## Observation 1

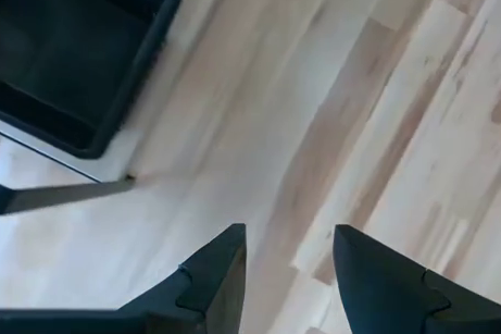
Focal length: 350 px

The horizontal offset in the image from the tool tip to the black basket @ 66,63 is 157mm left.
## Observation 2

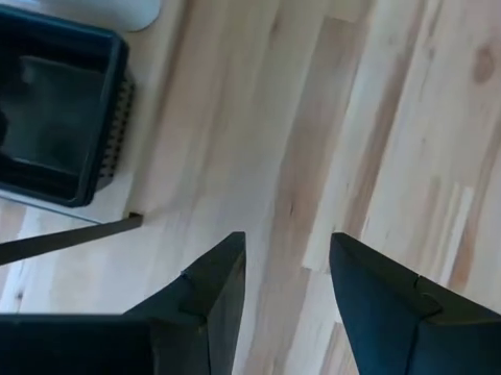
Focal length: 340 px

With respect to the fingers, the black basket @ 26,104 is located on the left.
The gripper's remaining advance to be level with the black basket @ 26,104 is 184mm.
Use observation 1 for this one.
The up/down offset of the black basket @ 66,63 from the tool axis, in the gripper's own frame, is 49mm up.
